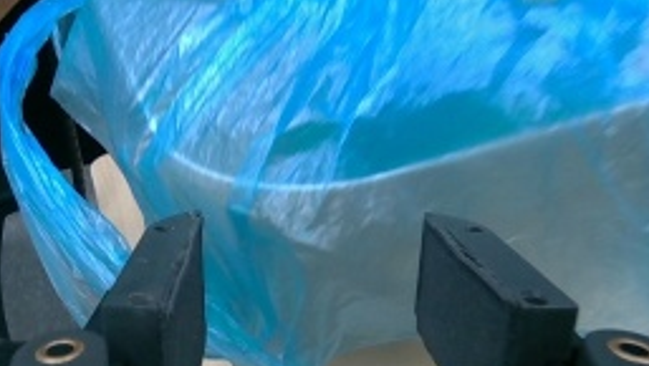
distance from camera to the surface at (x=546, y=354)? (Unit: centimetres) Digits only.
7.5
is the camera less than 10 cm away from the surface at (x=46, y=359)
Yes
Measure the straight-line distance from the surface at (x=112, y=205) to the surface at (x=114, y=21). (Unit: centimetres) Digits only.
41.7
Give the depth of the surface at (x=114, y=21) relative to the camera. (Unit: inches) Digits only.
7.0
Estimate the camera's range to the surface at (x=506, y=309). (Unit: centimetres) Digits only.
7.4
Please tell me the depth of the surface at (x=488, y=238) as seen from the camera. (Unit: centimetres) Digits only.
9.3
